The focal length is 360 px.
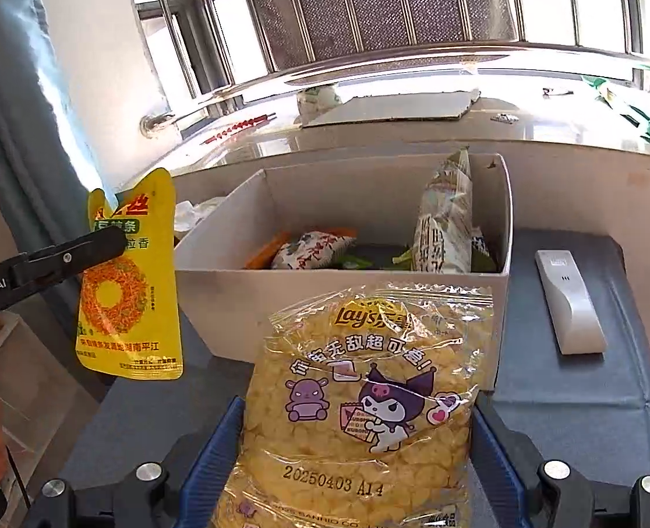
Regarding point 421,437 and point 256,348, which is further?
point 256,348

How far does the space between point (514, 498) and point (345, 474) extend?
50 millimetres

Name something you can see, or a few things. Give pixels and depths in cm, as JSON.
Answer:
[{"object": "white box", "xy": [225, 310], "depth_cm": 29.9}, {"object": "blue-grey table", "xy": [577, 409], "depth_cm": 21.1}, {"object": "white remote", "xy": [568, 299], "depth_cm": 27.1}]

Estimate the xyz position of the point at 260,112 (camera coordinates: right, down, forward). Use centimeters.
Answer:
(-17.7, -41.3, 90.2)

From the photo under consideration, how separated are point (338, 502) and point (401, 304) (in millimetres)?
69

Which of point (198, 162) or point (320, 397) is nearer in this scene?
point (320, 397)

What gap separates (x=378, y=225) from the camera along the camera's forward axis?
43.1 cm

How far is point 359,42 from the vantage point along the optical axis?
746 mm

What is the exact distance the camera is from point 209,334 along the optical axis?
340 millimetres

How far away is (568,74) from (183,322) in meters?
1.005

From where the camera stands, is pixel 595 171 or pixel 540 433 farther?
pixel 595 171

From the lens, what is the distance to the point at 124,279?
0.185m

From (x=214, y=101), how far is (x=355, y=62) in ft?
1.407

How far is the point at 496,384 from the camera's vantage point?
0.254 meters

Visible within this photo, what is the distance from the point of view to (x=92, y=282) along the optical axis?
0.183 meters

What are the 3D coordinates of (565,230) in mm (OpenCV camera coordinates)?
(311, -53, 391)

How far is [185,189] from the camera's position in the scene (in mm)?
595

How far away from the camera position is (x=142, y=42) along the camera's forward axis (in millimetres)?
724
